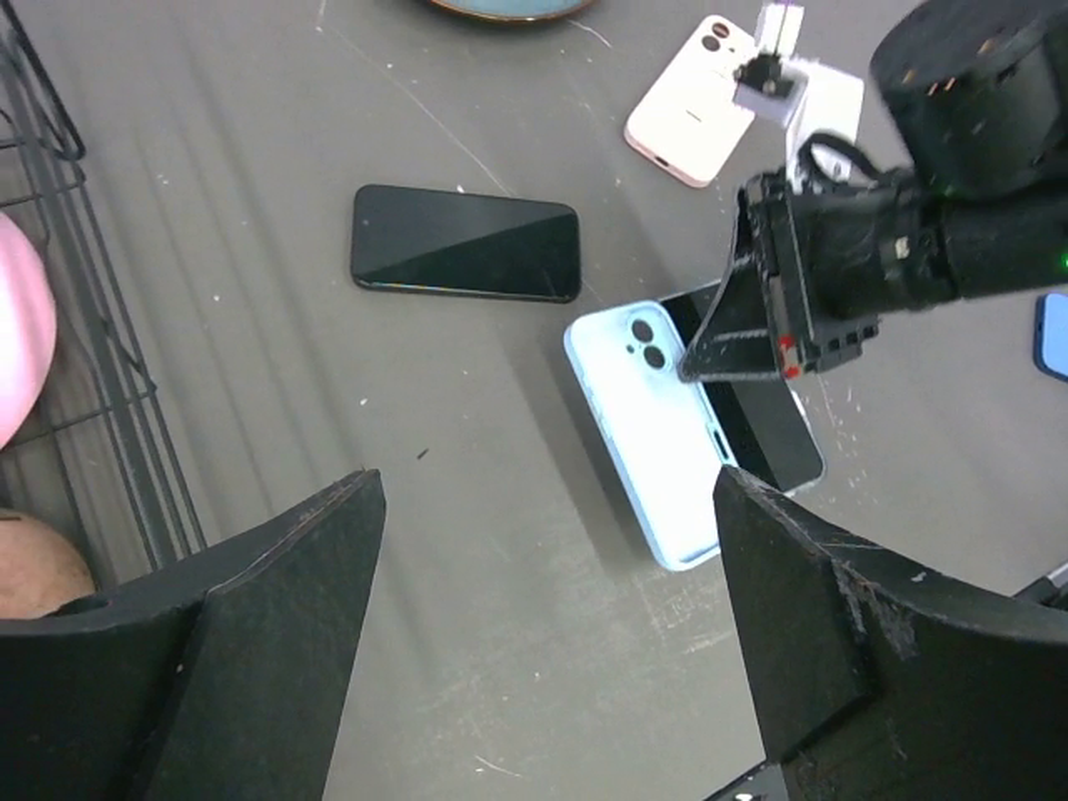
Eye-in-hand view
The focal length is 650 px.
If I'm looking through this camera, how far away is the bare black phone?
A. 42.0 centimetres
B. 61.1 centimetres
C. 89.0 centimetres
=> A
Compute the real length of the bare black phone.
A. 7.3 centimetres
B. 14.6 centimetres
=> B
Range to the light blue phone case?
A. 38.2 centimetres
B. 9.9 centimetres
C. 19.5 centimetres
D. 5.0 centimetres
=> A
